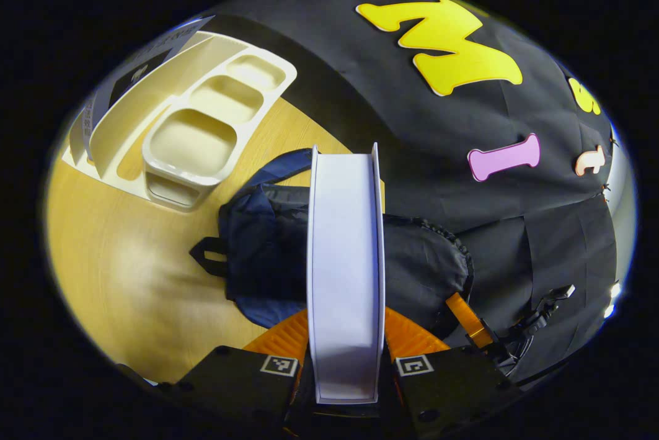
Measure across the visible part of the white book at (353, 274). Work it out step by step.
Actual size ≈ 3.9 cm
Opposite edges: (306, 274), (384, 274)
Size in pixels = 384 - 306 = 78 px
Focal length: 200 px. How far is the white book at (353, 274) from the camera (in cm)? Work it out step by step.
Depth = focal length * actual size / size in pixels = 200 * 3.9 / 78 = 10.0 cm
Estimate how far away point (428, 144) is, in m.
0.490
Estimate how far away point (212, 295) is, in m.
0.219
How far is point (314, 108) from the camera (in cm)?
41.2
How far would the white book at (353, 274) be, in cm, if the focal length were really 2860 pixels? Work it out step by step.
Depth = focal length * actual size / size in pixels = 2860 * 3.9 / 78 = 143.0 cm
